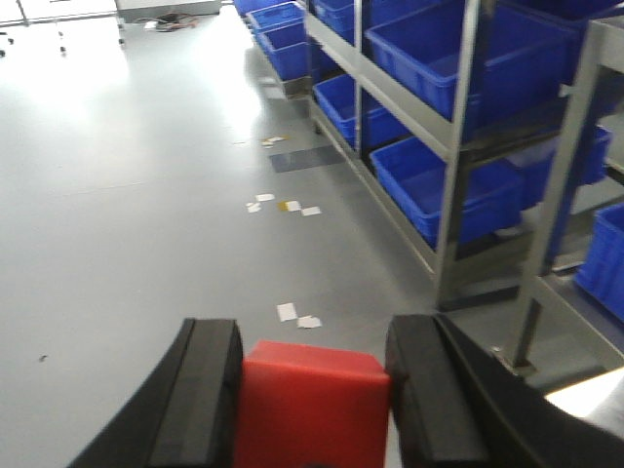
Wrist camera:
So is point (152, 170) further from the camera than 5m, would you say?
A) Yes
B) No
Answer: B
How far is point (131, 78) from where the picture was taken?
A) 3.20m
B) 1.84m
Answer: A
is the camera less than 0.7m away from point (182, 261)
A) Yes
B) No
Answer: B
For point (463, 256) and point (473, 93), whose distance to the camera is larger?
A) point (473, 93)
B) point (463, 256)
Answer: B
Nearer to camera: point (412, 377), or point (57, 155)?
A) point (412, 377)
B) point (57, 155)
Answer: A
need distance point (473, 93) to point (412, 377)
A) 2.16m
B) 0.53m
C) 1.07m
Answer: C
